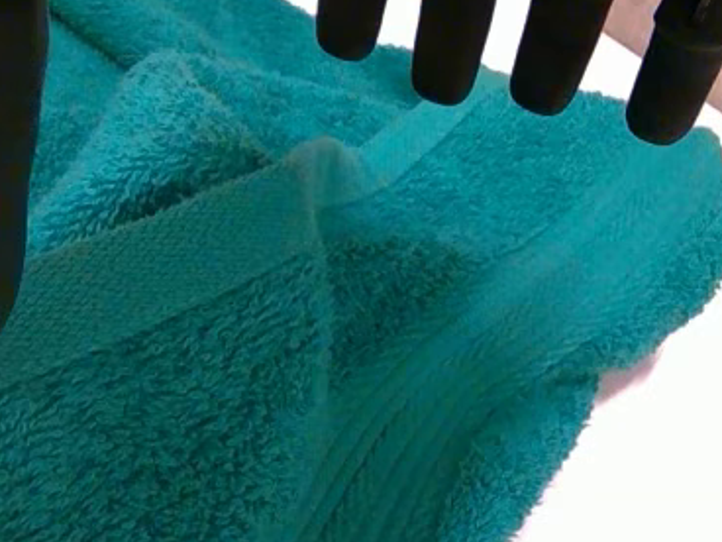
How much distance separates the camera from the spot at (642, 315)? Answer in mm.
323 mm
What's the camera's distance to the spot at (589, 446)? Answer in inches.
11.4 in
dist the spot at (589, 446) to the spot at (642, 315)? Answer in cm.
6.5 cm
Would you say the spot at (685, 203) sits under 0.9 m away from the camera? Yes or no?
yes
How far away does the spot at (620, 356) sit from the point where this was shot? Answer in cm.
31.1 cm
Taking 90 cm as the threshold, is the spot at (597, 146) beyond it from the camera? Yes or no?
no
